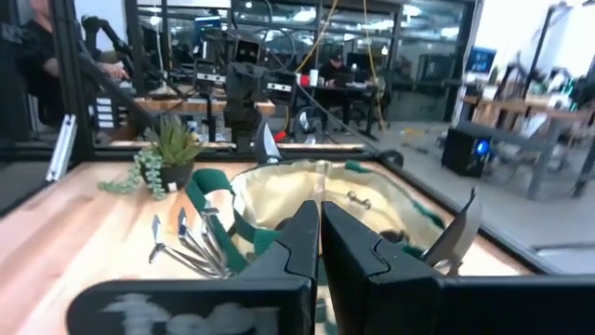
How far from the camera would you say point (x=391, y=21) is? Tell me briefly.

Point (x=391, y=21) appears at a camera distance of 4566 mm.

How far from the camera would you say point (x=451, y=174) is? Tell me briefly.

Point (x=451, y=174) appears at a camera distance of 3361 mm.

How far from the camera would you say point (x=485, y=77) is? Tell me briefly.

Point (x=485, y=77) appears at a camera distance of 3823 mm.

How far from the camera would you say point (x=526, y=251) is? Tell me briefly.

Point (x=526, y=251) appears at a camera distance of 427 mm.

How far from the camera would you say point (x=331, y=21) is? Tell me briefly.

Point (x=331, y=21) appears at a camera distance of 4459 mm.

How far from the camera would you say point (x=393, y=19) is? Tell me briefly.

Point (x=393, y=19) appears at a camera distance of 4558 mm.

